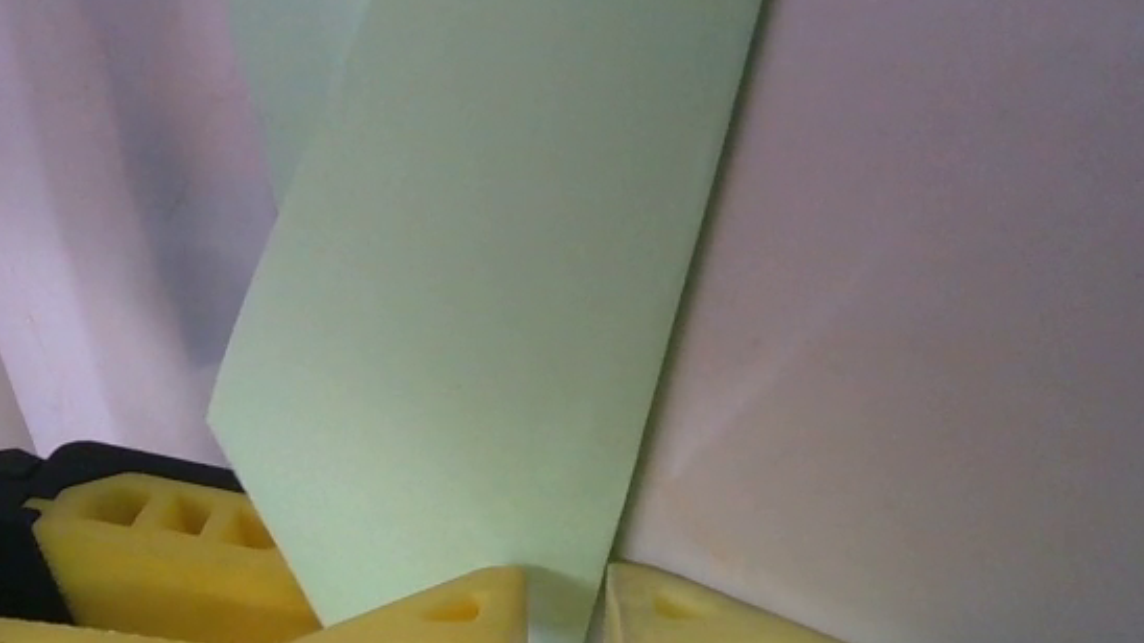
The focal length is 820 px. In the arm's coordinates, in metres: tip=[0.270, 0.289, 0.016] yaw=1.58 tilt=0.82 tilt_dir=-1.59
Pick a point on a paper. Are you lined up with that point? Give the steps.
Paper: pixel (437, 385)
Spot straight below the gripper: (567, 606)
Error right in the picture ~ -0.018 m
Error up in the picture ~ 0.023 m
Picture right, in the arm's axes = (cos(yaw), sin(yaw)) = (cos(1.58), sin(1.58)) = (-0.009, 1.000)
Picture up, in the arm's axes = (-sin(yaw), cos(yaw)) = (-1.000, -0.009)
Move = error right * picture right + error up * picture up = -0.018 * (-0.009, 1.000) + 0.023 * (-1.000, -0.009) = (-0.023, -0.018) m
New position = tip + move = (0.270, 0.289) + (-0.023, -0.018) = (0.247, 0.271) m
Length of the move = sqrt((-0.023)**2 + (-0.018)**2) = 0.029 m
Lined up (within 0.02 m)? 0.029 >= 0.02, so no
